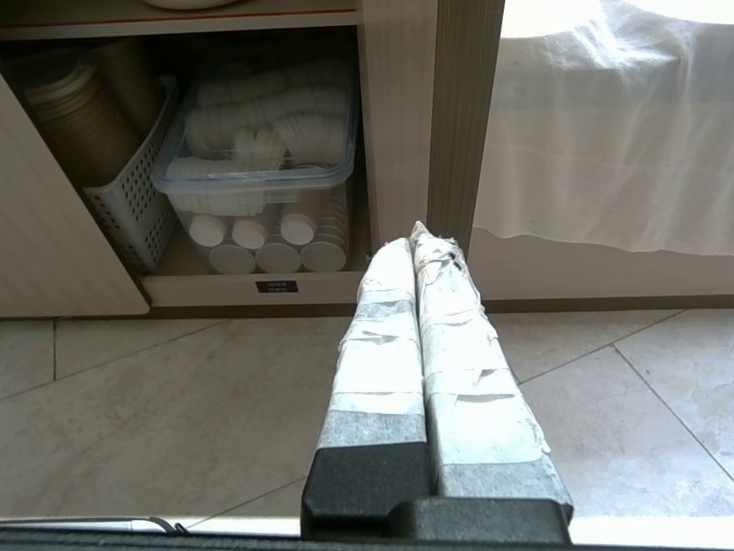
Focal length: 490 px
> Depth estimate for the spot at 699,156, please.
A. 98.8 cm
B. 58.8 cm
B
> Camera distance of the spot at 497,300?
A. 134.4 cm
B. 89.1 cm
B
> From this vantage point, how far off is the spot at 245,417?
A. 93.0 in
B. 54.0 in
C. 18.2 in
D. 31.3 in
D
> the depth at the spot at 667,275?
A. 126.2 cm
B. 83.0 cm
B
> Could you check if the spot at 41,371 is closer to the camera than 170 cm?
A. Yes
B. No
A
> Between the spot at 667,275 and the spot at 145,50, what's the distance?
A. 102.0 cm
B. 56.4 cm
A
